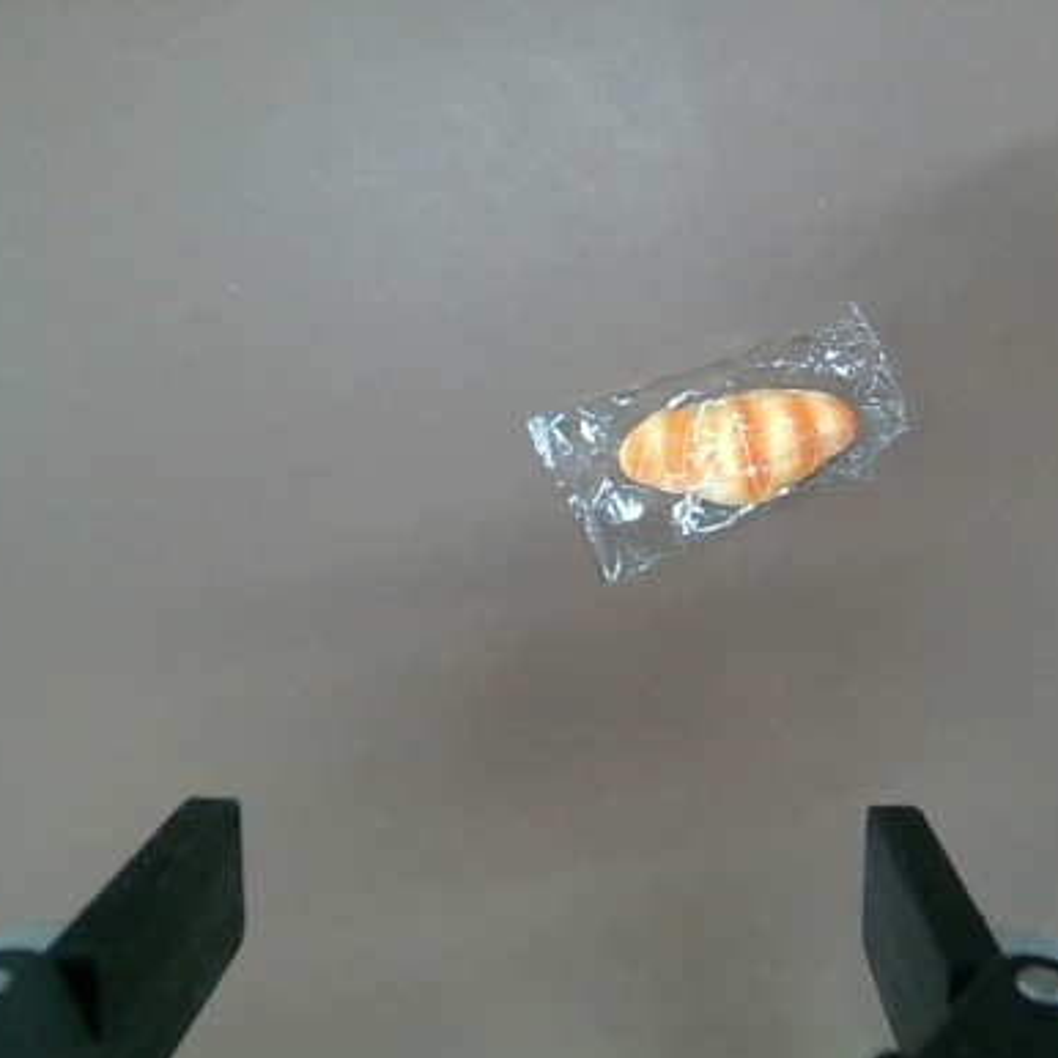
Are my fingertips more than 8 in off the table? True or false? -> True.
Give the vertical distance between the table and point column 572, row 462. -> 0.0 in.
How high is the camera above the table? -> 24.5 in.
